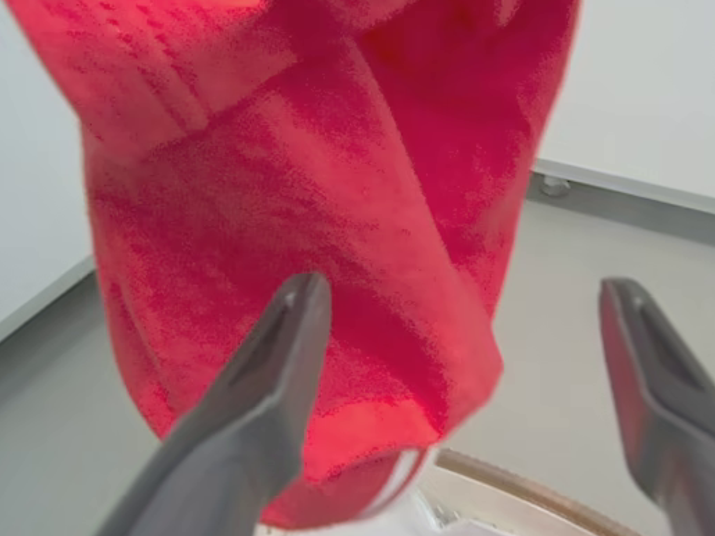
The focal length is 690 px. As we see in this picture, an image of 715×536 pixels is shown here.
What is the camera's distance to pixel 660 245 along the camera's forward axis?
82.5 centimetres

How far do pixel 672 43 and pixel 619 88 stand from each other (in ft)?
0.239

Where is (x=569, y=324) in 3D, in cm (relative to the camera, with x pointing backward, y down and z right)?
(-75.1, 6.3, 24.2)

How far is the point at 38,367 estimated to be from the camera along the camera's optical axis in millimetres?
854

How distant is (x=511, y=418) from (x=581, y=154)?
31.0cm

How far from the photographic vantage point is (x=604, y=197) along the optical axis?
853 mm

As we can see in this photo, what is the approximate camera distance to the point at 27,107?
0.774 metres

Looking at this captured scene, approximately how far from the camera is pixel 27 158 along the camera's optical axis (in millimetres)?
797

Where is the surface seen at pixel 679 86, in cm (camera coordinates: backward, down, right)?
(-63.9, -18.2, 32.3)

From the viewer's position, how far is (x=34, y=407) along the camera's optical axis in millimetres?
805

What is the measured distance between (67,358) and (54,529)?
0.760 ft

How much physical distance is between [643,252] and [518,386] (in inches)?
10.91

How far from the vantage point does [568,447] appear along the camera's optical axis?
2.083 feet

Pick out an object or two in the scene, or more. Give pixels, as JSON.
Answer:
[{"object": "basket", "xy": [564, 513]}, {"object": "hanging clothing", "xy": [325, 86]}]

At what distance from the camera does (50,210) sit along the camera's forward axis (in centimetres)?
83.6
